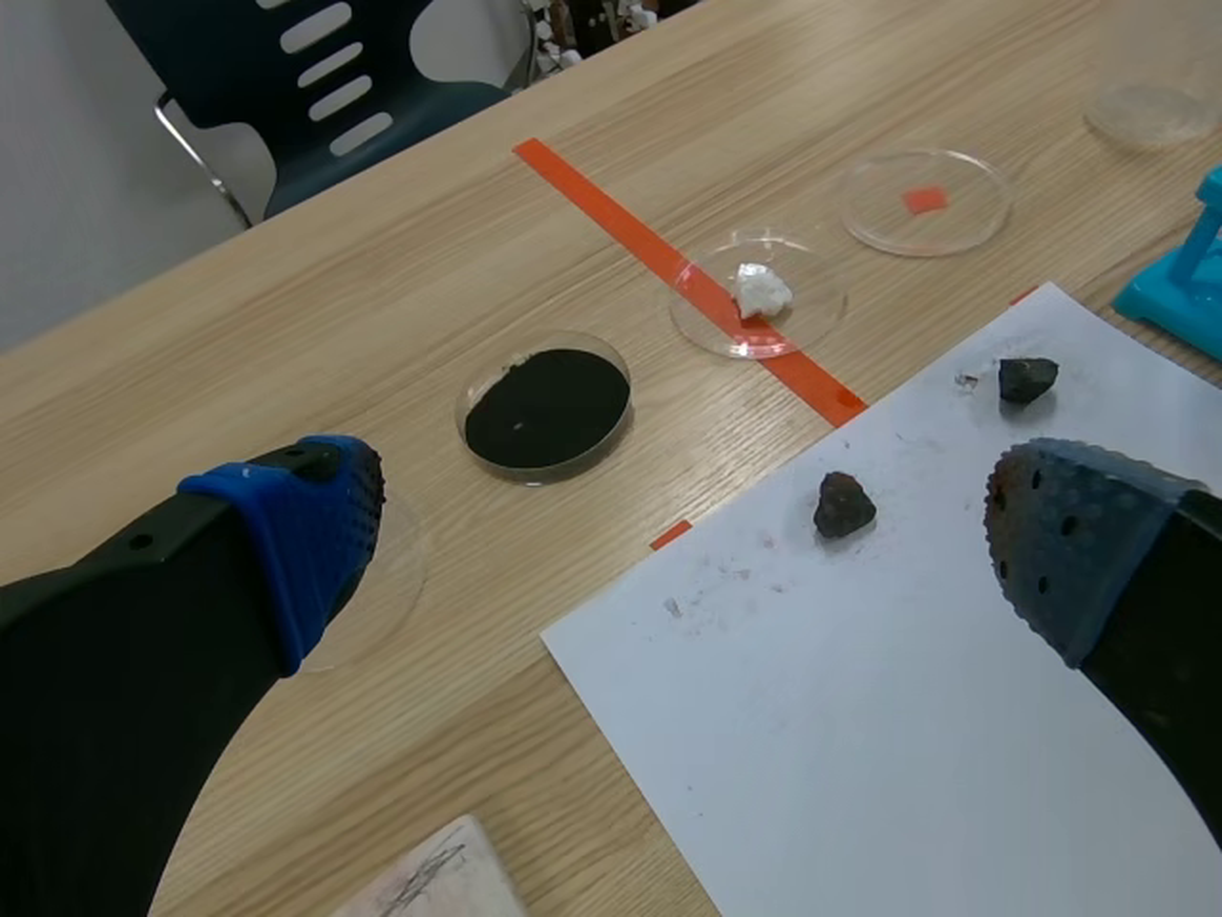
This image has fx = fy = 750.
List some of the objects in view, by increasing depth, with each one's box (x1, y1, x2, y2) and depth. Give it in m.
- white paper sheet: [544, 287, 1222, 917]; 0.277 m
- dark rock: [813, 472, 876, 539]; 0.302 m
- dark rock: [999, 357, 1060, 405]; 0.320 m
- clear petri dish: [302, 489, 426, 672]; 0.333 m
- petri dish with black powder: [456, 332, 632, 483]; 0.375 m
- white rock: [733, 264, 792, 319]; 0.383 m
- clear petri dish: [668, 229, 848, 359]; 0.403 m
- clear plastic cup: [1086, 0, 1222, 147]; 0.411 m
- clear petri dish: [840, 149, 1012, 258]; 0.420 m
- clear petri dish: [1085, 84, 1222, 147]; 0.421 m
- dark blue chair: [107, 0, 506, 225]; 0.994 m

